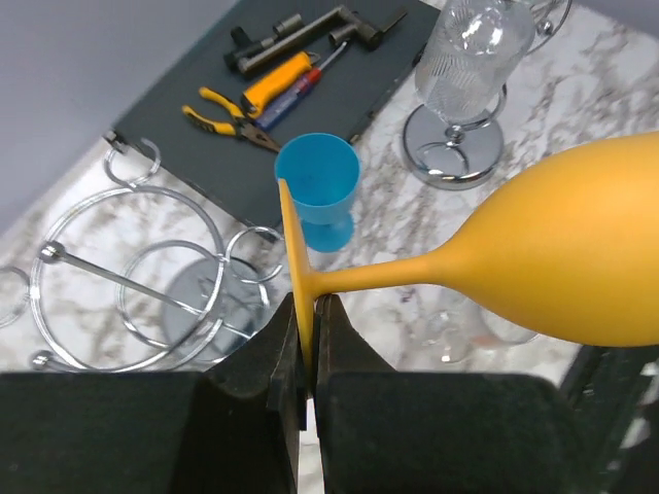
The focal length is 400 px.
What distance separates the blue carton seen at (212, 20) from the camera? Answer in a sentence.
I can't answer that: there isn't a blue carton in the photo.

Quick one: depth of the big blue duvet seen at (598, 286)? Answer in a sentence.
I can't see the big blue duvet here.

Point to any thin foot disc, then give the depth in centimeters.
(293, 247), 11.9 centimeters

Which has the larger distance to the camera, the point at (580, 281) or the point at (352, 29)? Answer in a sentence.
Between the point at (580, 281) and the point at (352, 29), the greater distance from the camera belongs to the point at (352, 29).

